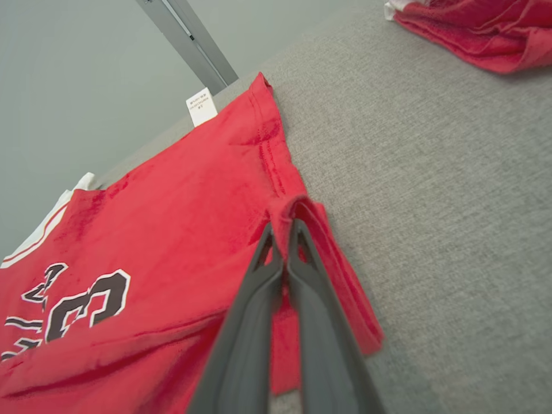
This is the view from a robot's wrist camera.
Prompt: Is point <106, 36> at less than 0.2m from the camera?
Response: No.

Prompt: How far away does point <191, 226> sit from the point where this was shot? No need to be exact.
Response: 0.18m.

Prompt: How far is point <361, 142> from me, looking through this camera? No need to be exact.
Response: 0.16m.

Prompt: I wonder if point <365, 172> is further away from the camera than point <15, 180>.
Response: No.

